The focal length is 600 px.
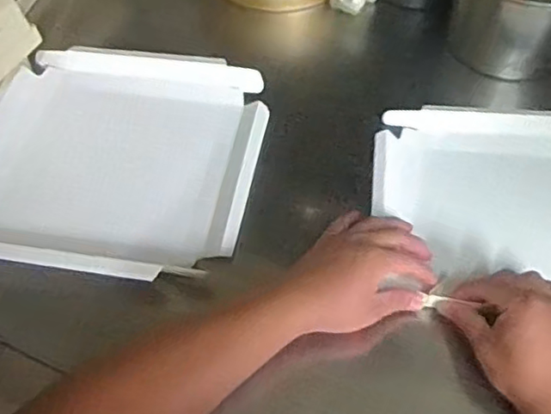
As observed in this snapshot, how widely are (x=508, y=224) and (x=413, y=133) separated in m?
0.155

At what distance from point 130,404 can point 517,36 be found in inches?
25.25

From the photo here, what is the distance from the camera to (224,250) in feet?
2.047

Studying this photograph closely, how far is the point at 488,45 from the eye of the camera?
0.789 metres

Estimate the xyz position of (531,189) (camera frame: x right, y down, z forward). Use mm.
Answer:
(297, -20, 685)

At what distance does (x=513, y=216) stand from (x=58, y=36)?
706mm

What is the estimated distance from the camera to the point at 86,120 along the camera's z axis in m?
0.759

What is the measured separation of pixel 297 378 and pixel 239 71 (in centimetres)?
39.0

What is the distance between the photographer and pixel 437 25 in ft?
2.817

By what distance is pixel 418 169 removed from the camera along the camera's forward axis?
0.685m

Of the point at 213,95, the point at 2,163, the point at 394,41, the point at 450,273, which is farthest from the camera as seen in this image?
the point at 394,41

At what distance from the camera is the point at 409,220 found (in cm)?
64.3

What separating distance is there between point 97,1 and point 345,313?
0.662 meters

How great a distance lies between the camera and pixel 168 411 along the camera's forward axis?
0.503m

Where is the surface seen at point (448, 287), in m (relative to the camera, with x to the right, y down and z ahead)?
(0.178, 0.082, 0.607)

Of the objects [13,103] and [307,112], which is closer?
[13,103]

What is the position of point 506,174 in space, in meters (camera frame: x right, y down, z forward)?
(0.273, -0.038, 0.699)

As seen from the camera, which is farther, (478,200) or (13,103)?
(13,103)

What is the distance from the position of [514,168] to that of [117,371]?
498 mm

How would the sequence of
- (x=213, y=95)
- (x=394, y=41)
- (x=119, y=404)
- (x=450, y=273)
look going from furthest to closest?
(x=394, y=41), (x=213, y=95), (x=450, y=273), (x=119, y=404)

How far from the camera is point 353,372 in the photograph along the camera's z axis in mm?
579

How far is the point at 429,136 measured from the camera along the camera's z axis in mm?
722

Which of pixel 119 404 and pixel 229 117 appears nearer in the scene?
pixel 119 404
